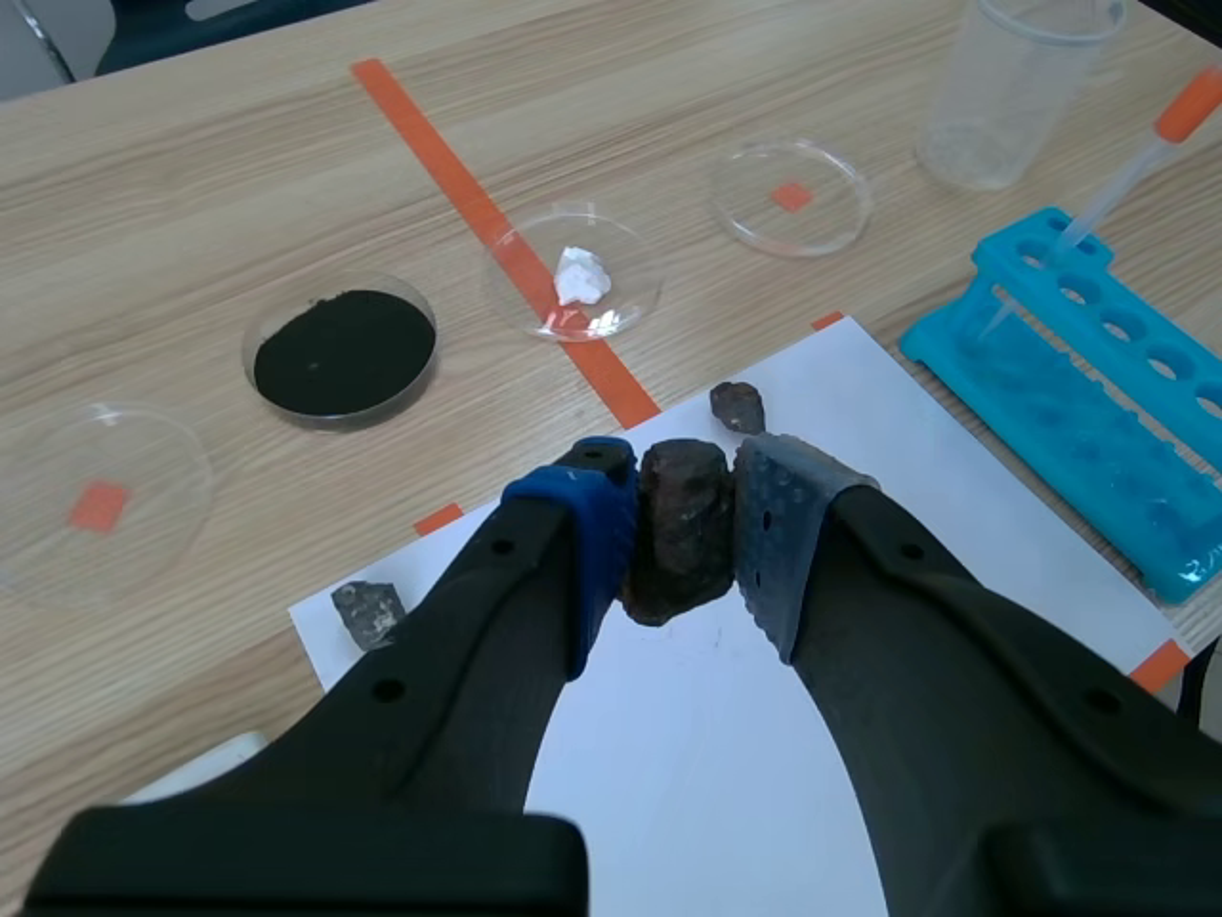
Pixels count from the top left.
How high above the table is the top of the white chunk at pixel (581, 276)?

Approximately 1.6 centimetres.

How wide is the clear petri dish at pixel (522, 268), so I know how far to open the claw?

Approximately 8.8 centimetres.

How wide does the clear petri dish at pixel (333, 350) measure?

Approximately 9.0 centimetres.

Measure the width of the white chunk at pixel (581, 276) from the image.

Approximately 2.4 centimetres.

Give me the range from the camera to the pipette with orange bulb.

Approximately 24.5 centimetres.

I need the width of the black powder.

Approximately 8.2 centimetres.

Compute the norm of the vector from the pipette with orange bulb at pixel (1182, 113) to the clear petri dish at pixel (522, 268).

Approximately 27.2 centimetres.

